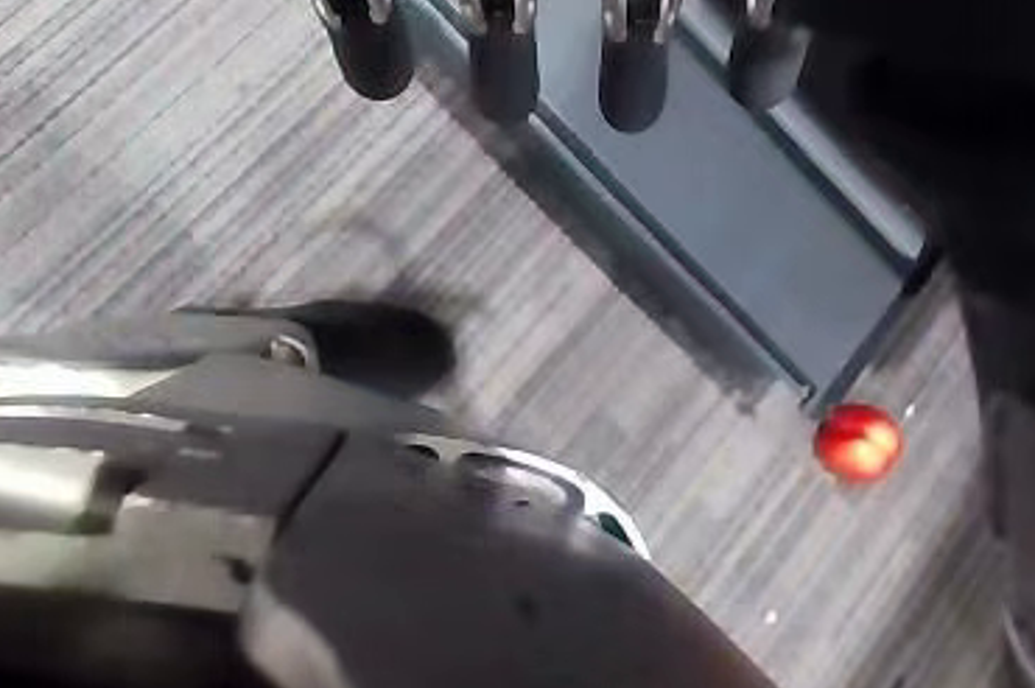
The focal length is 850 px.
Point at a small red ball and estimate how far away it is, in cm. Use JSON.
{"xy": [857, 440], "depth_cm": 50.2}
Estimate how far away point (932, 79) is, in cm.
6.7
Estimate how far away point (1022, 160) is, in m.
0.06
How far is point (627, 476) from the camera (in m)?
0.50
